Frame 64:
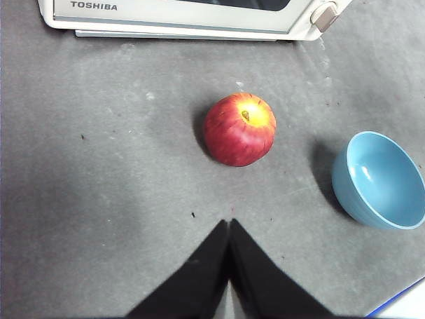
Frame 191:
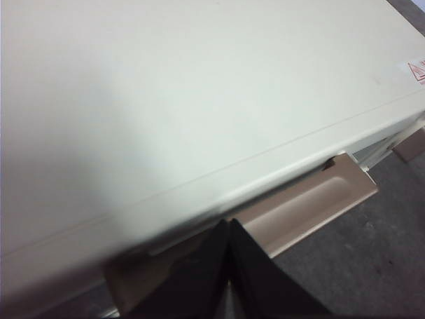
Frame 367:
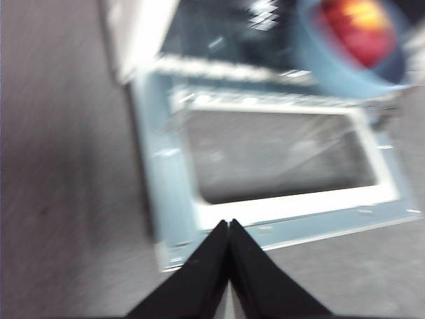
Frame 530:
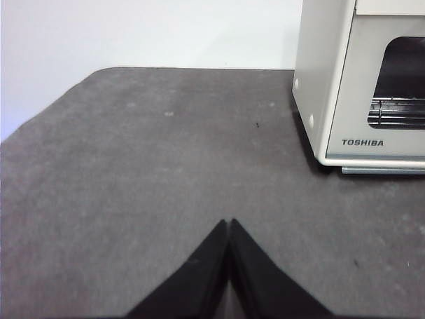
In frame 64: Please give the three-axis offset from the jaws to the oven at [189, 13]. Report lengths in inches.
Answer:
1.7 left, 3.5 up and 11.0 forward
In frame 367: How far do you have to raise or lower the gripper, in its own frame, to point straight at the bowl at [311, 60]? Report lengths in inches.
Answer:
1.7 up
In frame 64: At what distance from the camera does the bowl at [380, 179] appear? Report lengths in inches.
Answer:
16.7
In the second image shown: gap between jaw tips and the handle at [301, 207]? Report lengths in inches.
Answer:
1.6
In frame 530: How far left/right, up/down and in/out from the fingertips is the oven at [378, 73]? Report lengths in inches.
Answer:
5.2 right, 1.4 up and 7.4 forward
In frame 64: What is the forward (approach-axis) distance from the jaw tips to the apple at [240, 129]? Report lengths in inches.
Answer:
7.2
